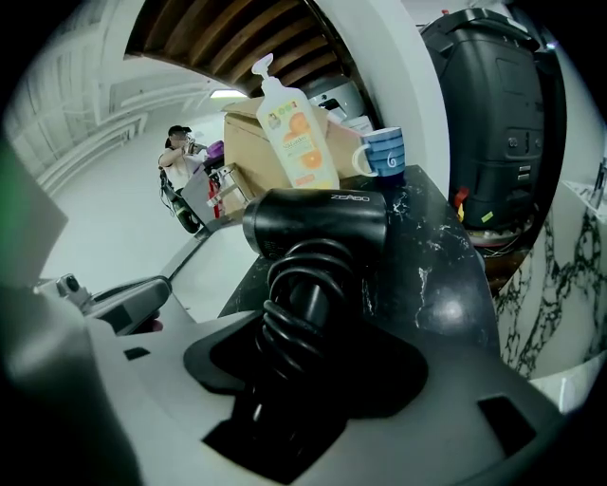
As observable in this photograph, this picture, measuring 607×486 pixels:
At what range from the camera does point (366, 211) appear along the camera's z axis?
0.322 feet

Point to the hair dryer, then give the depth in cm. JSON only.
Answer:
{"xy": [319, 223], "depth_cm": 10.1}

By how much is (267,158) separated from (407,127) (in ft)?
2.13

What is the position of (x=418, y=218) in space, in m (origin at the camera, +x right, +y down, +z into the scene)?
(0.146, -0.028, 0.150)

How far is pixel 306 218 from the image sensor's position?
10.3 centimetres

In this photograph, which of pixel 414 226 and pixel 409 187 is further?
pixel 409 187

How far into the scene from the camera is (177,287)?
12.77 inches

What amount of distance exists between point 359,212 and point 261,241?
0.264 feet

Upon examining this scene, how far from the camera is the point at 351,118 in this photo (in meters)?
0.86

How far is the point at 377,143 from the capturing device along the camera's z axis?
19.8 centimetres

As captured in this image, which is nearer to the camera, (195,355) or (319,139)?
(195,355)

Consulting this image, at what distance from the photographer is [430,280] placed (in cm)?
9.8

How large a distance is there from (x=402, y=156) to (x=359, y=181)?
0.339 feet

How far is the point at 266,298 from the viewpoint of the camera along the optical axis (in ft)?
0.53

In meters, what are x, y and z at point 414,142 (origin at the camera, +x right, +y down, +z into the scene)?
(0.474, -0.415, 0.438)

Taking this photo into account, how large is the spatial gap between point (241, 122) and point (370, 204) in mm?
378

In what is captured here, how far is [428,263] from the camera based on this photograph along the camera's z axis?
10.9 cm

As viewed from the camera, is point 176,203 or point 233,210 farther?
point 176,203
